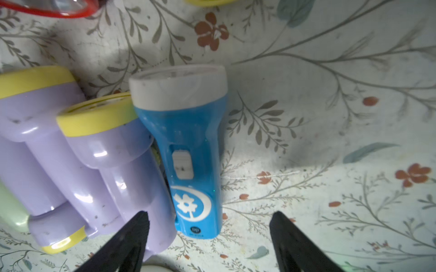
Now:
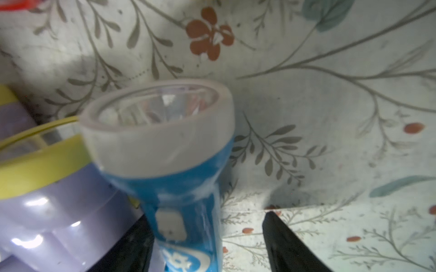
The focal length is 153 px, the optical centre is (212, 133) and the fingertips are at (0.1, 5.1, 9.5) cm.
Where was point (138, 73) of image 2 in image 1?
[159, 61]
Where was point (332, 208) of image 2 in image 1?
[313, 174]
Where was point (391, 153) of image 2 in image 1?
[356, 123]
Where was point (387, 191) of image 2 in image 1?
[357, 157]
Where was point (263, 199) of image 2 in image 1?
[255, 166]
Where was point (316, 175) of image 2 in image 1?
[297, 143]
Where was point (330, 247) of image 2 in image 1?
[315, 213]
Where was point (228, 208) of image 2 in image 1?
[226, 175]
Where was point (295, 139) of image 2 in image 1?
[278, 112]
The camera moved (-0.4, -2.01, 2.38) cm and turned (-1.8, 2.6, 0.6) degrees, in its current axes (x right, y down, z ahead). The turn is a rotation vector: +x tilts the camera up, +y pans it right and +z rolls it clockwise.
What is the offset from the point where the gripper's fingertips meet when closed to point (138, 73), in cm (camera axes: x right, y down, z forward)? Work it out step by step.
In image 1: (159, 61)
Lens distortion: small, but non-square pixels can throw off triangulation
Depth by eye ≈ 7.5 cm
Right of the camera ≈ -3.6 cm
Down from the camera ≈ -2.8 cm
Offset = (right, down, depth) - fingertips = (-3.6, -2.8, 7.5) - (0.1, 5.1, 9.5) = (-3.7, -7.9, -2.0) cm
Between the fingers? no
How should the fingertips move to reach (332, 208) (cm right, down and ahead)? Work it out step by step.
In image 1: (313, 174)
Lens distortion: small
Corrected for the turn = (313, 174) rotated by (1.8, -2.6, -0.6) degrees = (303, 167)
Shift in y = 167 - 208 = -41 px
Pixels from centre = 167 - 133 = 34 px
Depth = (focal length * move down - pixels from centre * move ahead) / shift = (153 * (-2.01) - 34 * 2.38) / (-41) = (-307.53 - 80.92) / (-41) = -388.45 / (-41) = 9.5 cm
Right of the camera ≈ 7.5 cm
Down from the camera ≈ 4.4 cm
Offset = (right, down, depth) - fingertips = (7.5, 4.4, 9.5) - (0.1, 5.1, 9.5) = (7.4, -0.7, 0.0) cm
Between the fingers? no
